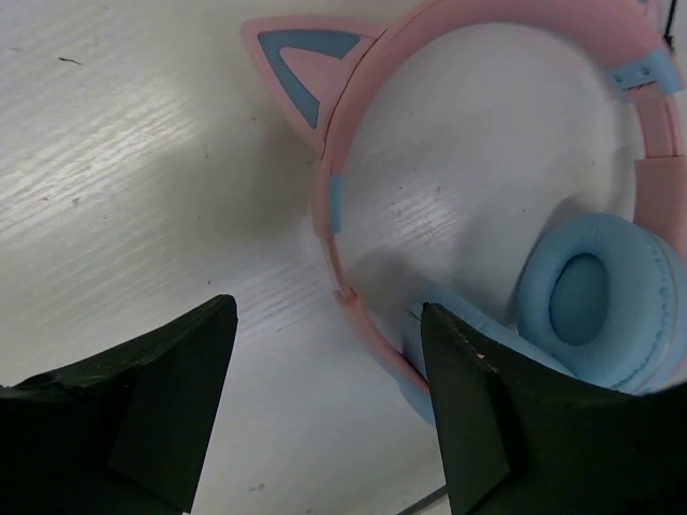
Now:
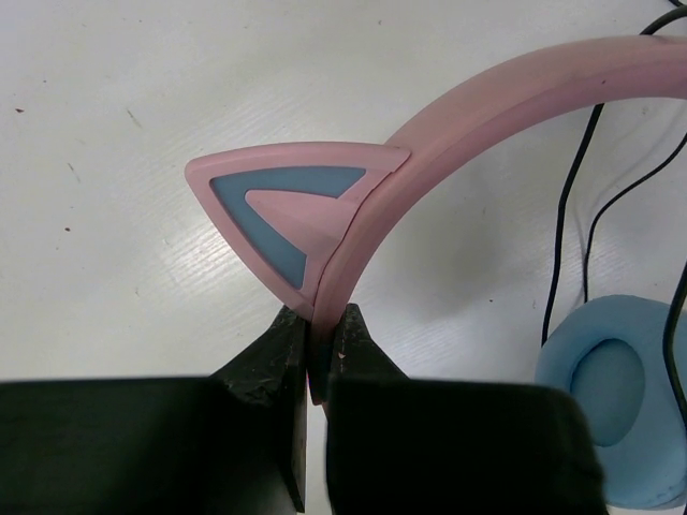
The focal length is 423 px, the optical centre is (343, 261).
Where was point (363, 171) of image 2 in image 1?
moved
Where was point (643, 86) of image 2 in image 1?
moved
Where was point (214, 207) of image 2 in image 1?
moved
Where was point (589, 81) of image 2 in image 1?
moved
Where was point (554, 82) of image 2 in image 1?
moved
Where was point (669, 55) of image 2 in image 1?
moved
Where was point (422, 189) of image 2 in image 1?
moved
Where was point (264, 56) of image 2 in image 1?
out of view
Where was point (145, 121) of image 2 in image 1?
out of view
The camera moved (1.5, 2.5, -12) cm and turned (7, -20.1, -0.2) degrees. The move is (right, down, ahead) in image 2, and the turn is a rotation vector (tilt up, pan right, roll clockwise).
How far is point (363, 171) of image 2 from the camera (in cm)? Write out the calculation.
Match in image 1: it moved, so can't triangulate
Depth by eye ≈ 10.2 cm
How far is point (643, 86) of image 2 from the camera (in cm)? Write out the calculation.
Match in image 1: it moved, so can't triangulate
Depth by eye ≈ 9.1 cm
